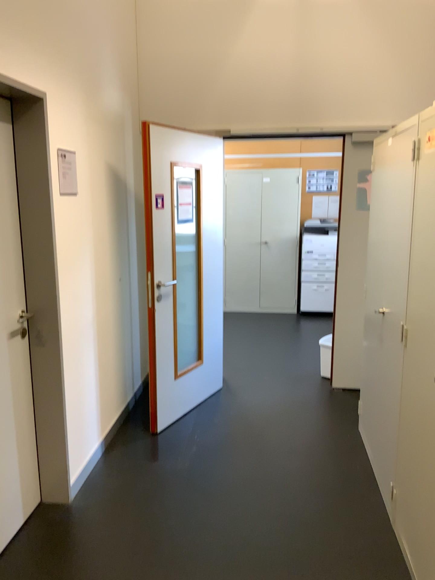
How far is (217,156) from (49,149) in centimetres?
156

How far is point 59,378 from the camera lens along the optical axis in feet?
7.83

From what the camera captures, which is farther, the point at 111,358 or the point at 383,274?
the point at 111,358

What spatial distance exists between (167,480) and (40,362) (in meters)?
0.99

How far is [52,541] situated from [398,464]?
5.29ft

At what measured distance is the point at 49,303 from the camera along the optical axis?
7.57 ft

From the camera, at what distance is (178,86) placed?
145 inches

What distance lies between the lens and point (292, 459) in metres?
2.89

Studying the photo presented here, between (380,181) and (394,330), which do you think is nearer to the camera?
(394,330)

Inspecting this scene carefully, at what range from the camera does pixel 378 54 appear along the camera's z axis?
3.49 meters

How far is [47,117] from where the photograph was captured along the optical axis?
2170 millimetres

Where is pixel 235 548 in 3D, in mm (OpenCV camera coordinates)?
(86, 1198, 2180)

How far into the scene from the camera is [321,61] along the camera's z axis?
139 inches

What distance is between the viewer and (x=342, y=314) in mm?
3717

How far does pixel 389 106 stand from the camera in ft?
11.6

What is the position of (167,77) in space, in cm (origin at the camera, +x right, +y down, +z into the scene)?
(-37, -158, 368)

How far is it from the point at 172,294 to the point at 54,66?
157cm

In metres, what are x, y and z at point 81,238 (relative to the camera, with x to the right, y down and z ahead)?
(-0.74, -0.25, 2.63)

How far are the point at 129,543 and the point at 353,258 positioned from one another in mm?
2535

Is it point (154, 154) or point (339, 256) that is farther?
point (339, 256)

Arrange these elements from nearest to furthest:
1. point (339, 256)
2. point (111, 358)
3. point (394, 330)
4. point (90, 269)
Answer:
point (394, 330) < point (90, 269) < point (111, 358) < point (339, 256)

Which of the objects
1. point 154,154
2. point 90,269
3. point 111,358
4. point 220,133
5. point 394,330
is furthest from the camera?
point 220,133

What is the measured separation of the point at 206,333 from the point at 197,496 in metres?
1.43
